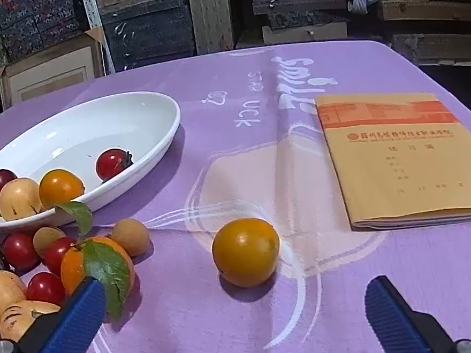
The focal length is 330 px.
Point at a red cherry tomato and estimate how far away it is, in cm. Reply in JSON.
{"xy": [113, 162], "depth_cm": 26.5}
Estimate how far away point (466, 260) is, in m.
0.165
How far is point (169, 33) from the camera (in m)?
1.268
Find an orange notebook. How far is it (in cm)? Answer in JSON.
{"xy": [407, 162], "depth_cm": 24.1}
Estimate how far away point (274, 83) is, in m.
0.433
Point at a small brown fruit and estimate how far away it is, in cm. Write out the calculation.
Pixel: (134, 237)
Edges: (117, 222), (147, 250)
Span in the image = sqrt((147 - 117)**2 + (250 - 222)**2) = 41 px
Physical span ~ 2.7 cm
Distance from the camera = focal length * physical span / span in the image = 330 * 2.7 / 41 = 21.7 cm
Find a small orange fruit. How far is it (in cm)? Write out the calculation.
Pixel: (244, 244)
Edges: (245, 218), (245, 287)
Span in the image = 287 - 218 = 69 px
Physical span ~ 3.8 cm
Distance from the camera = focal length * physical span / span in the image = 330 * 3.8 / 69 = 18.2 cm
